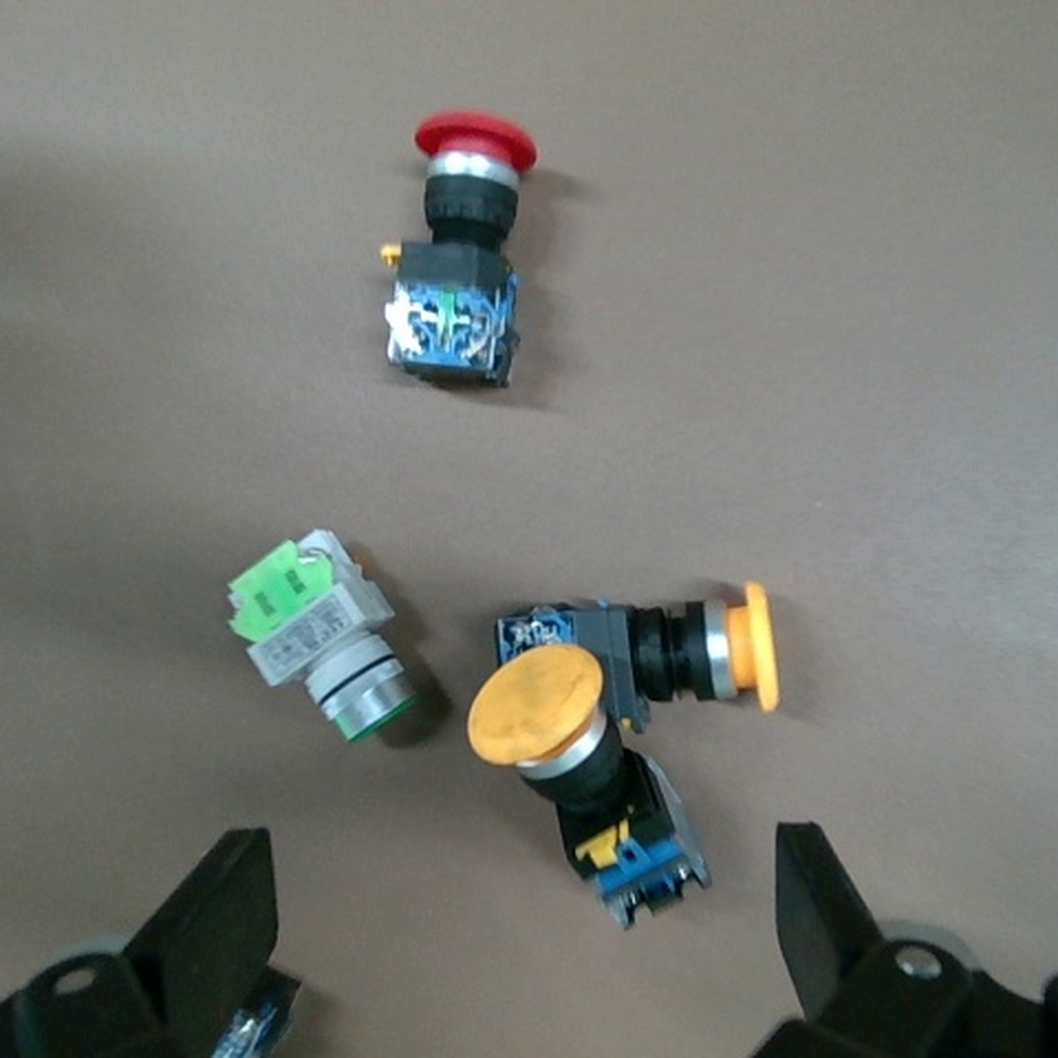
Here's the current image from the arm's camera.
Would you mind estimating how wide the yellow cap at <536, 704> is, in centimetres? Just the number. 3.7
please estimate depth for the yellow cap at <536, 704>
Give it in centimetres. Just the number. 21.4
